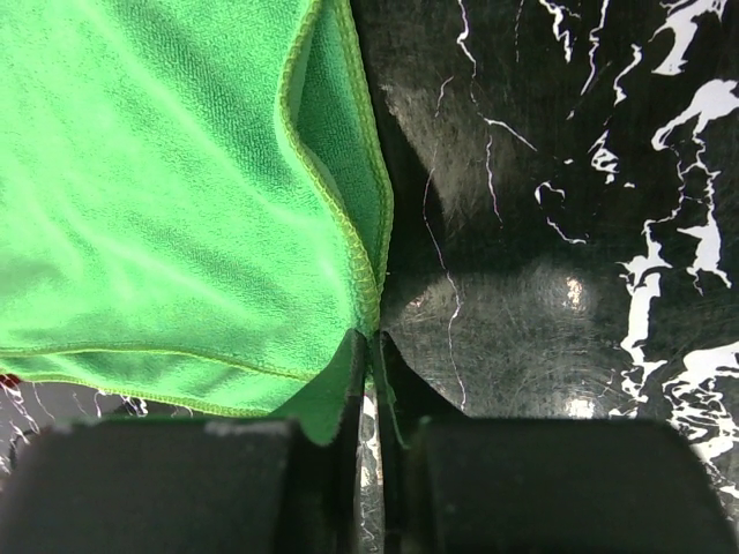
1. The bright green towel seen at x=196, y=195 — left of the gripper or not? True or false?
true
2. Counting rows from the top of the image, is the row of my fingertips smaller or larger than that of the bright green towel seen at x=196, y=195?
larger
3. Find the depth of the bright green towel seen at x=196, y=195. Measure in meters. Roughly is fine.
0.18
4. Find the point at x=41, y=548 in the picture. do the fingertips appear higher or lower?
higher
